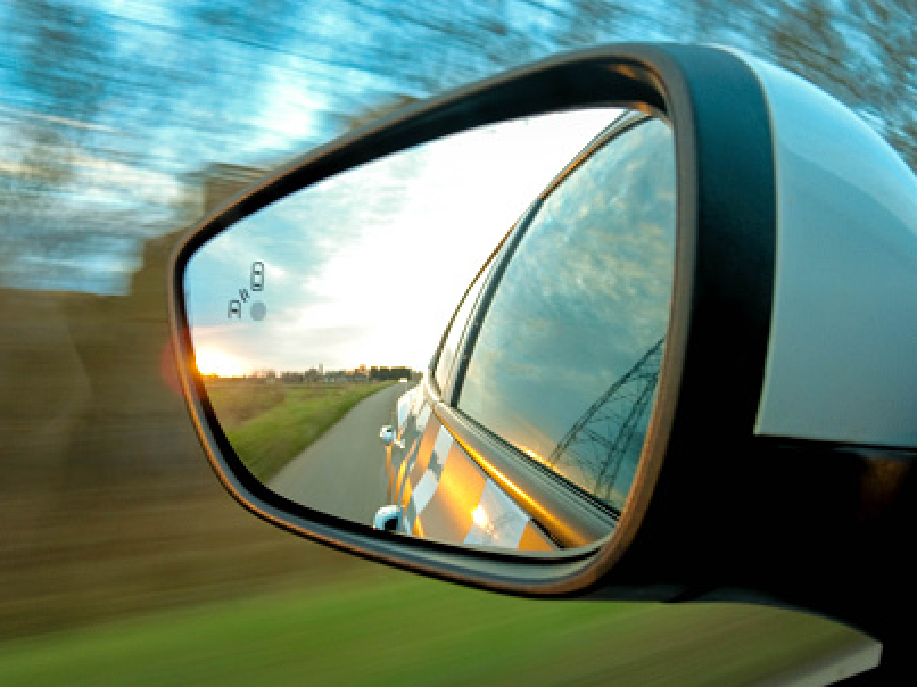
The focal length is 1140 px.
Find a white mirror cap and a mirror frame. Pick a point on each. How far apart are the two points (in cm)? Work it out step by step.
White mirror cap: at (852, 278), depth ≈ 36.4 cm
Mirror frame: at (692, 337), depth ≈ 33.5 cm
Gap across the image ≈ 5.9 cm
Depth gap = 36.4 − 33.5 = 2.9 cm
Total distance = √(gap across the image² + depth gap²) = √(5.9² + 2.9²) = 6.6 cm
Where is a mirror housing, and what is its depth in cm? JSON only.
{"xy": [738, 333], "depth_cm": 33.9}
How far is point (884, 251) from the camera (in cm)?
37.2
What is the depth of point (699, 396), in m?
0.34
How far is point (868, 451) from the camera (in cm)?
36.7
